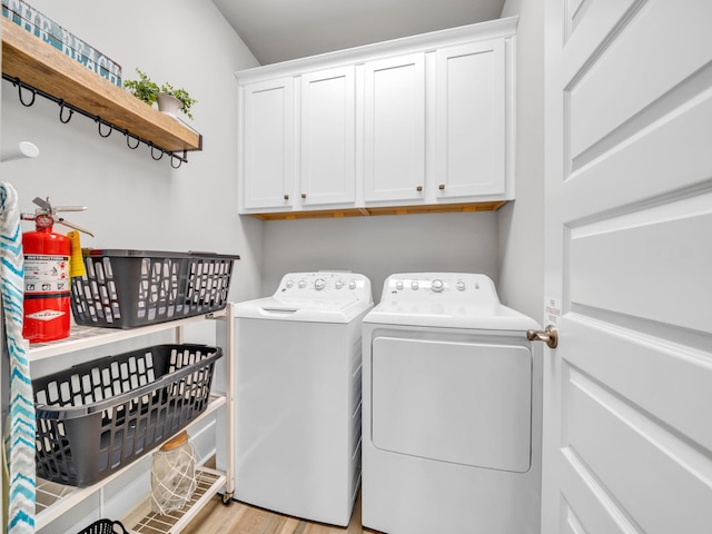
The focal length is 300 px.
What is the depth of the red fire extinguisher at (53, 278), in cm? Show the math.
Edges: (48, 197), (48, 342)
Real span ≈ 36.5 cm
Span in the image = 342 - 197 = 145 px
Depth = focal length × real span / span in the image = 300 × 36.5 / 145 = 75.5 cm
